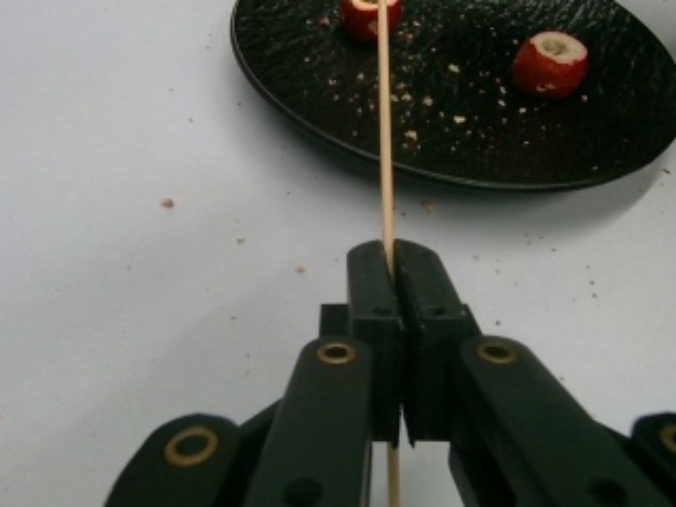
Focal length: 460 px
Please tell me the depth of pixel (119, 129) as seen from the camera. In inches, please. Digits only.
7.5
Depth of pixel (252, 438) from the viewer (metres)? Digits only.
0.064
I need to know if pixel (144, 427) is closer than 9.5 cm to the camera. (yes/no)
No.
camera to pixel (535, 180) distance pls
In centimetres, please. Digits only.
15.8
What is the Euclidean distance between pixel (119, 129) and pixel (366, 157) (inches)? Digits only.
4.2
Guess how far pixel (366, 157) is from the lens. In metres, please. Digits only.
0.157
